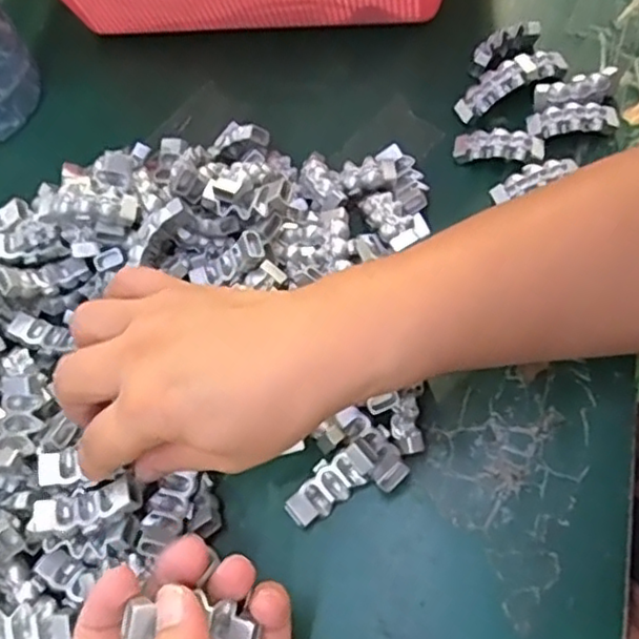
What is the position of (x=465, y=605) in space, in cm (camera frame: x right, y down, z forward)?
(6.2, 12.3, 29.0)

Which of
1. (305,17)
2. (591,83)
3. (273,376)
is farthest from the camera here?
(305,17)

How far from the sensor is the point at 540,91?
0.39m

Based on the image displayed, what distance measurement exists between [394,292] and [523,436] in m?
0.11

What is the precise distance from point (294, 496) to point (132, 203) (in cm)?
17.1

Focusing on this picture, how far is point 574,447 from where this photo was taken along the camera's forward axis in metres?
0.31

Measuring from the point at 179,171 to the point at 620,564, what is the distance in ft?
0.92

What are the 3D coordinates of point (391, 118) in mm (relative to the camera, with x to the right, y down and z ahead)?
(44, -123, 413)

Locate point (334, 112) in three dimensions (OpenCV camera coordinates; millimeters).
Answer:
(9, -128, 419)

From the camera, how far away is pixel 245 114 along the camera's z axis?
435 millimetres

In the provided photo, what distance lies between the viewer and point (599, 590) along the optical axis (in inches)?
11.18

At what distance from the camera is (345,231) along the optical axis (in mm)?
351

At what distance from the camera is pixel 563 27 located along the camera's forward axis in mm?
424

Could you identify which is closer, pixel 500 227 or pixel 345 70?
pixel 500 227

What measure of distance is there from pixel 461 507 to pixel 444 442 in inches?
1.20

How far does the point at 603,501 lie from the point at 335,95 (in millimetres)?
281

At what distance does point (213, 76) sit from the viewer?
0.45 meters

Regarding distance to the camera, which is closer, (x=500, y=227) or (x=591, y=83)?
(x=500, y=227)

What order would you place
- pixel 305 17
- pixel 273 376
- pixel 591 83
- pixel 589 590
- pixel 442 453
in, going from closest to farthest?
pixel 273 376 < pixel 589 590 < pixel 442 453 < pixel 591 83 < pixel 305 17

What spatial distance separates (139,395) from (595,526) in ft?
0.67

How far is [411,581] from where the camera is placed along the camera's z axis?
0.30 meters

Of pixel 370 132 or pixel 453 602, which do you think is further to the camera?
pixel 370 132

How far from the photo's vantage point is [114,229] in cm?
35.3
